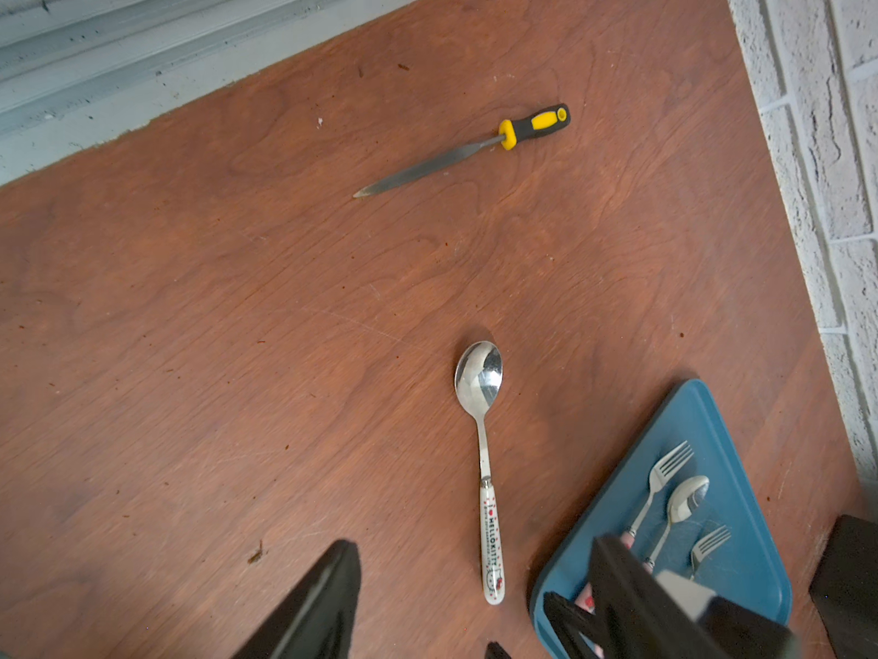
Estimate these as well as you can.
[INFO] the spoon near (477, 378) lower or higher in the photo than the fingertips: higher
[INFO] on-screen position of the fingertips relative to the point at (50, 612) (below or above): above
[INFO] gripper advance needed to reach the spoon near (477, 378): 15 centimeters
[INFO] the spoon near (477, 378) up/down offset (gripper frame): 5 centimeters down
